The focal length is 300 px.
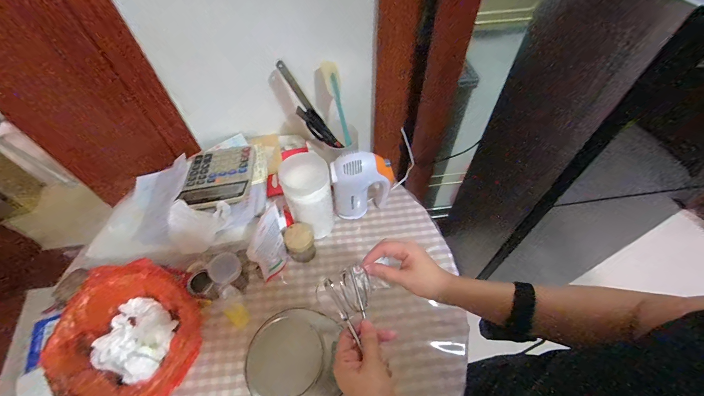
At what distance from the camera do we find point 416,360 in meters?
0.551

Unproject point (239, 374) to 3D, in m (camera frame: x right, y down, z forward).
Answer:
(-0.208, 0.324, 0.553)

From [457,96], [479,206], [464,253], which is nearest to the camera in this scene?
[457,96]

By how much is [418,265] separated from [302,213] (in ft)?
0.963

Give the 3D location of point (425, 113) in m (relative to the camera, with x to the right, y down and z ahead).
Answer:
(0.281, -0.327, 1.157)

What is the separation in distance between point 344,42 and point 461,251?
1.074m

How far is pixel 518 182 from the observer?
3.578 feet

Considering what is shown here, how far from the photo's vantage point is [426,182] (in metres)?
1.332

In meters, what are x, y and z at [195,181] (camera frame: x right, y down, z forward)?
(-0.358, -0.038, 0.689)

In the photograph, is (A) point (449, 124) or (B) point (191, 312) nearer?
(B) point (191, 312)

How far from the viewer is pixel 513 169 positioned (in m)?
1.060

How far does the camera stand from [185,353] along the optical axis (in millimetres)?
493

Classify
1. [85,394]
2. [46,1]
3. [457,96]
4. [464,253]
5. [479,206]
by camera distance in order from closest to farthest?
[85,394] → [46,1] → [457,96] → [479,206] → [464,253]

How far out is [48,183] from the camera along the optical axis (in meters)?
1.660

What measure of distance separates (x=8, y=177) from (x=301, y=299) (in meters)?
1.870

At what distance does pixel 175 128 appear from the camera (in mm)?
779

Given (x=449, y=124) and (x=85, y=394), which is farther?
(x=449, y=124)

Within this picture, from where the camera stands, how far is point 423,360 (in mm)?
551

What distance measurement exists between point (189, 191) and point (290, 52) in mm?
408

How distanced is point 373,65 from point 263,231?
0.485 m

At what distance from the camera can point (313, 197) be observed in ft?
1.913

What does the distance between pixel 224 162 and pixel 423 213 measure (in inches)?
19.65
